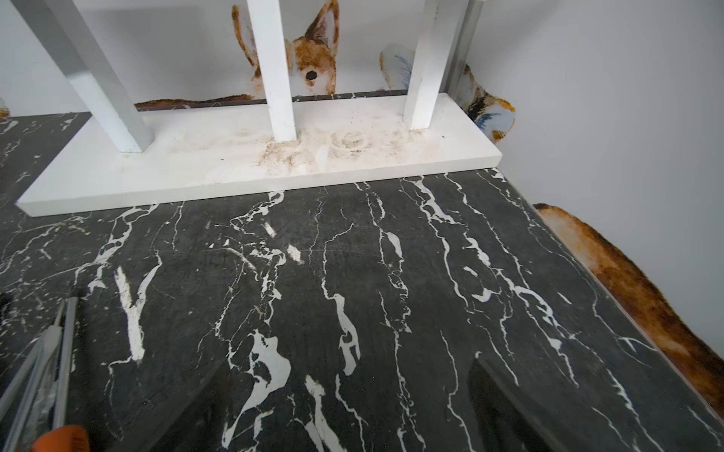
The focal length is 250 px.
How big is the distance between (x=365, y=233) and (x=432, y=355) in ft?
0.34

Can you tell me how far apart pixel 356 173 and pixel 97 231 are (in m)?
0.23

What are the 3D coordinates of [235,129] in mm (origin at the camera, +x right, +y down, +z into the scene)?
(-136, -109, 295)

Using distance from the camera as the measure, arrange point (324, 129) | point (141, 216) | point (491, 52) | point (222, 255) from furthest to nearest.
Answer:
point (491, 52)
point (324, 129)
point (141, 216)
point (222, 255)

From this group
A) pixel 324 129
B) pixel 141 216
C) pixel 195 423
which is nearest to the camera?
pixel 195 423

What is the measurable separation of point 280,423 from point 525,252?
0.22 metres

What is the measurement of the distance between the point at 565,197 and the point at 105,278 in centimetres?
43.7

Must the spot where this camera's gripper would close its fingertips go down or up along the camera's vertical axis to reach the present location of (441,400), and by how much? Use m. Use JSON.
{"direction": "down", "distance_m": 0.044}

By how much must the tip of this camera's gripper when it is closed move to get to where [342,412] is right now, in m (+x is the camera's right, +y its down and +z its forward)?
(-0.006, 0.047, 0.050)

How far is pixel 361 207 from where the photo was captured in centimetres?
24.4

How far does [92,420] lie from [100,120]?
23.8 cm

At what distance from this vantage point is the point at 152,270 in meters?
0.20

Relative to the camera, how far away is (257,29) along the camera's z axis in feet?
0.68

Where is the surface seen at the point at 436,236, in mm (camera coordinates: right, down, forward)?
(75, 6, 225)

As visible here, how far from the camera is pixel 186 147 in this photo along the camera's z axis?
0.890ft

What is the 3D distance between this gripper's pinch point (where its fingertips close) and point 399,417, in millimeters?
74

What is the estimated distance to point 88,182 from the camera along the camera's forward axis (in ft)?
0.77

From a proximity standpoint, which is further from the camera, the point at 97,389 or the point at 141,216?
the point at 141,216

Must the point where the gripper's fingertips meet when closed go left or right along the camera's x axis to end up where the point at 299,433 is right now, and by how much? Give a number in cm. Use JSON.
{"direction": "left", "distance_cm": 2.9}

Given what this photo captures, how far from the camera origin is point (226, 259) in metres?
0.20

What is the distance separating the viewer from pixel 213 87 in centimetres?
38.4

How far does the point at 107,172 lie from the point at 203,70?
0.676 ft

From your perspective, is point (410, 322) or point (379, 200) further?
point (379, 200)

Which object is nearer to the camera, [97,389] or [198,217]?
[97,389]

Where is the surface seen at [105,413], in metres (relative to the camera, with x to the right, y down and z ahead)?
(-0.139, 0.097, 0.142)

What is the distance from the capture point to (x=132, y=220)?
0.23 meters

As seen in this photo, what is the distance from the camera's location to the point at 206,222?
0.747 ft
